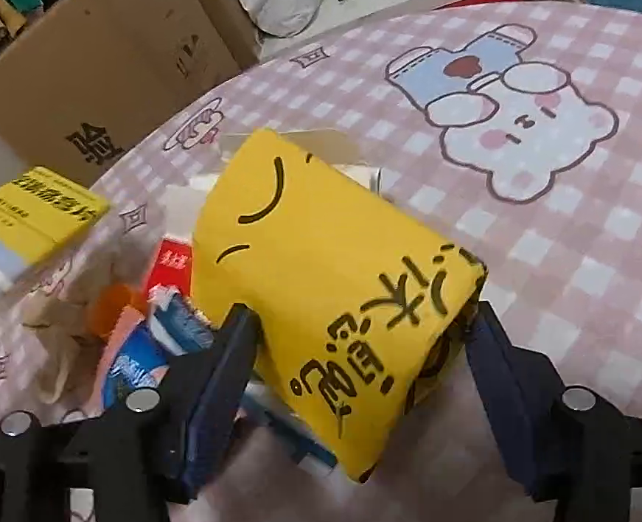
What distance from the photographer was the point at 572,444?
0.220 ft

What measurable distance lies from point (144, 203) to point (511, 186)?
212 millimetres

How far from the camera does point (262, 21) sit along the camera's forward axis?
108.5 centimetres

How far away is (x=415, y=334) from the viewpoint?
0.094m

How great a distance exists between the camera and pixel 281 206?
0.407 ft

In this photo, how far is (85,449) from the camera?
0.070 metres

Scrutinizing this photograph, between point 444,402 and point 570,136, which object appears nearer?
point 444,402

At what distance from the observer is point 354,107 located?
23.1cm

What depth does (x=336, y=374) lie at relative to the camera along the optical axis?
105mm

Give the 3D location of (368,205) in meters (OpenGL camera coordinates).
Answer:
(0.012, 0.014, -0.112)

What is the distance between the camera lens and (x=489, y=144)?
17.4 centimetres

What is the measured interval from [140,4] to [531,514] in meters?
0.871

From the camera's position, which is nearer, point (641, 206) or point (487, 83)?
point (641, 206)

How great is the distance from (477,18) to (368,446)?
0.799ft

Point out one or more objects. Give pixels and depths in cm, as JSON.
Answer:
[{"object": "yellow paper pack", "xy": [323, 274], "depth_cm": 10.9}]

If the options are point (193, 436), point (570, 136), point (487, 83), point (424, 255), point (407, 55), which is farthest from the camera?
point (407, 55)

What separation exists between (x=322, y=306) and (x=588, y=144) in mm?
124

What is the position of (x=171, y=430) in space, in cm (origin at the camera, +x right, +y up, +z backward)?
(-2.8, -3.2, -7.7)
